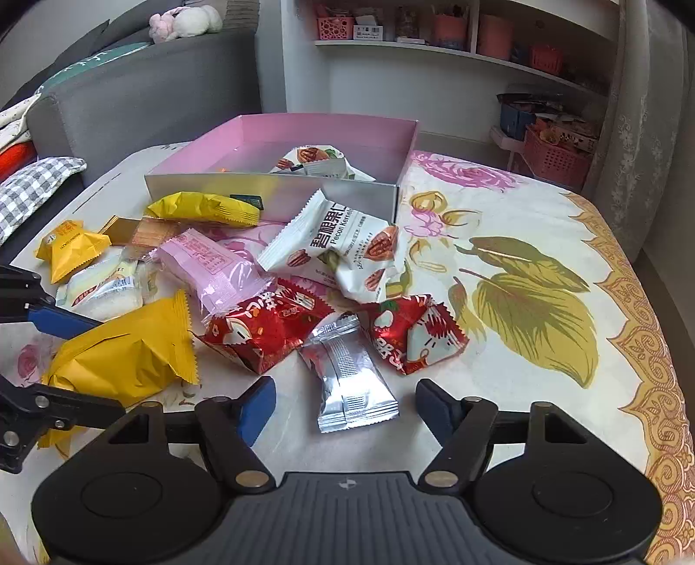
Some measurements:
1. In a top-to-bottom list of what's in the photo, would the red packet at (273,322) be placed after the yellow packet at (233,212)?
yes
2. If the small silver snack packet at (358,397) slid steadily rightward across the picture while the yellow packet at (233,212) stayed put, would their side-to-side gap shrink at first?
no
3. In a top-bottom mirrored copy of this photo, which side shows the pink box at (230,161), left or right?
left
